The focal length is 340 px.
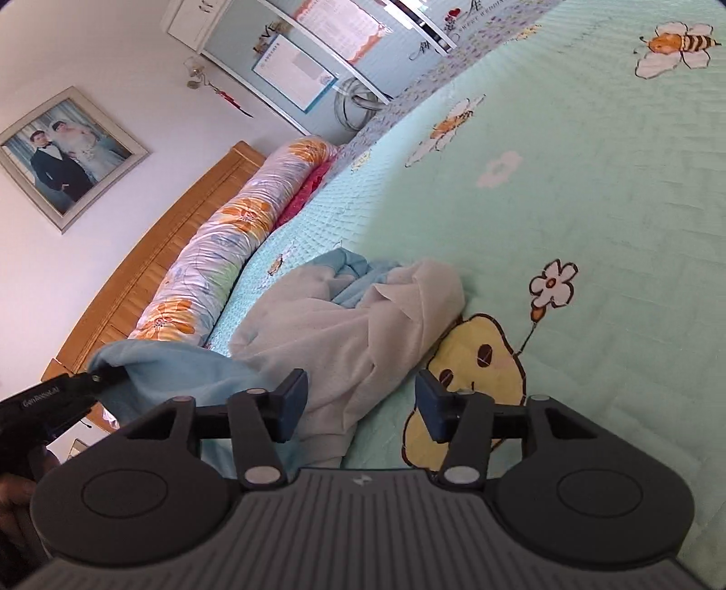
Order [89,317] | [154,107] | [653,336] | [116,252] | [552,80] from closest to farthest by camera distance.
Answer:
[653,336] < [552,80] < [89,317] < [116,252] < [154,107]

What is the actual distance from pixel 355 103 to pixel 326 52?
47.3 centimetres

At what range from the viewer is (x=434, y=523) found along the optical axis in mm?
46

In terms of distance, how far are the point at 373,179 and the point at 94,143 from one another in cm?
181.9

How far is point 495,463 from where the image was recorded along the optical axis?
0.114 meters

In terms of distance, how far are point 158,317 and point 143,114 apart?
165.1cm

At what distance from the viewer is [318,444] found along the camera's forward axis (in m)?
0.170

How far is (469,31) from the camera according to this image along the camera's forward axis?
1.645m

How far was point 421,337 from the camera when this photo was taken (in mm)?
187

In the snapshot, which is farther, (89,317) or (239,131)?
(239,131)

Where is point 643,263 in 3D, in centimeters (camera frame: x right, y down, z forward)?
(12.4, -1.5, 11.3)

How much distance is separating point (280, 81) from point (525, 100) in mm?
2552

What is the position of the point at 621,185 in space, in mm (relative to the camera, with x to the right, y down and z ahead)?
(147, -64, 145)

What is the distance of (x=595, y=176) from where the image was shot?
0.550ft

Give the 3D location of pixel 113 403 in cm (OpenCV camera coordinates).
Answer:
(-19.2, 8.1, 19.6)

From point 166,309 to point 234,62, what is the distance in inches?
92.62

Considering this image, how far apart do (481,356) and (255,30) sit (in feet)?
9.320

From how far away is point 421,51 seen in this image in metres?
1.865

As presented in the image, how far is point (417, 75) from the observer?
79.14 inches

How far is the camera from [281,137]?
2356mm

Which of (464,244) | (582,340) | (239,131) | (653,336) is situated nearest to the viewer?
(653,336)

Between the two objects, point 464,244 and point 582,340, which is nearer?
point 582,340

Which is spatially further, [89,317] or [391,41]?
[391,41]
